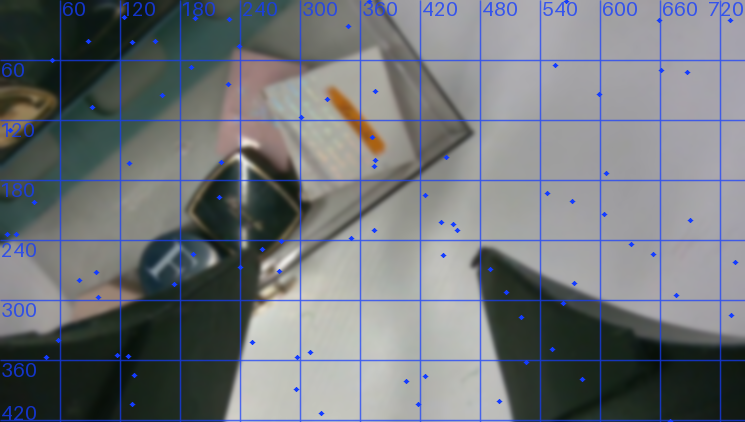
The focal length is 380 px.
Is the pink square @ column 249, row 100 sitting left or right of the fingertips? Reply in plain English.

Should be left.

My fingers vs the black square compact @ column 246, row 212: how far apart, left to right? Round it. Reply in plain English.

That's 8 cm left.

